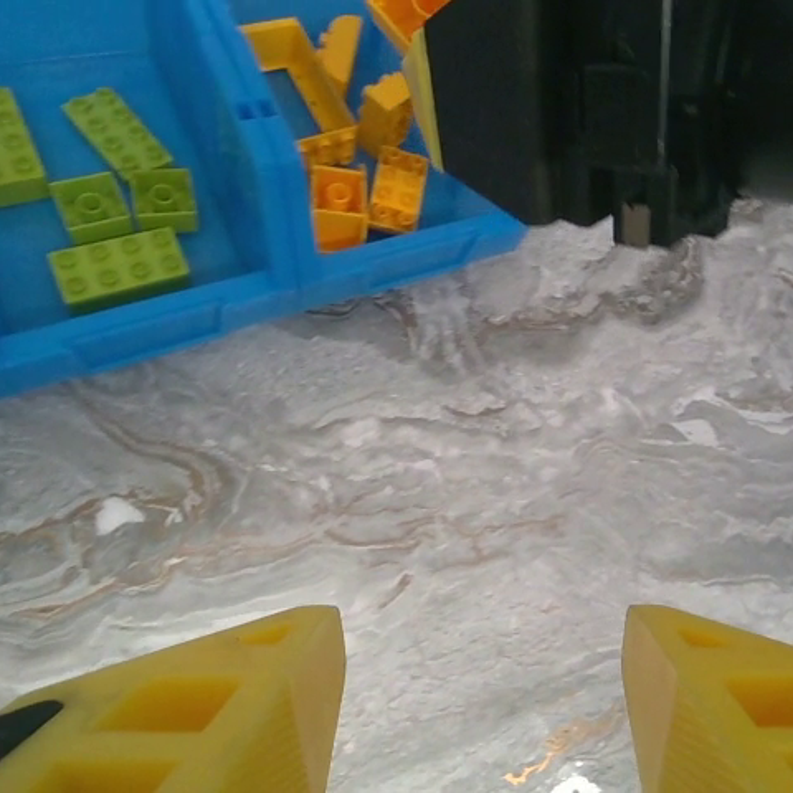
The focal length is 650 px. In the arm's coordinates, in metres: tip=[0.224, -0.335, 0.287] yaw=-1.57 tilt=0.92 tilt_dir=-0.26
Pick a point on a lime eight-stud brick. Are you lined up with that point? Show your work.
Lime eight-stud brick: at (119, 271)
Where the gripper would land, going straight down: (313, 676)
Error right in the picture ~ -0.126 m
Error up in the picture ~ 0.198 m
Picture right, in the arm's axes = (cos(yaw), sin(yaw)) = (cos(-1.57), sin(-1.57)) = (0.001, -1.000)
Picture up, in the arm's axes = (-sin(yaw), cos(yaw)) = (1.000, 0.001)
Move = error right * picture right + error up * picture up = -0.126 * (0.001, -1.000) + 0.198 * (1.000, 0.001) = (0.198, 0.126) m
Target = tip + move = (0.224, -0.335) + (0.198, 0.126) = (0.422, -0.209) m
Length of the move = sqrt(0.198**2 + 0.126**2) = 0.235 m
Lined up (within 0.02 m)? 0.235 >= 0.02, so no
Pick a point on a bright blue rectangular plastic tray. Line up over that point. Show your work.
Bright blue rectangular plastic tray: at (174, 56)
Where the gripper would land, going straight down: (313, 676)
Error right in the picture ~ -0.119 m
Error up in the picture ~ 0.323 m
Picture right, in the arm's axes = (cos(yaw), sin(yaw)) = (cos(-1.57), sin(-1.57)) = (0.001, -1.000)
Picture up, in the arm's axes = (-sin(yaw), cos(yaw)) = (1.000, 0.001)
Move = error right * picture right + error up * picture up = -0.119 * (0.001, -1.000) + 0.323 * (1.000, 0.001) = (0.323, 0.119) m
Target = tip + move = (0.224, -0.335) + (0.323, 0.119) = (0.547, -0.216) m
Length of the move = sqrt(0.323**2 + 0.119**2) = 0.344 m
Already lined up (within 0.02 m)? 0.344 >= 0.02, so no
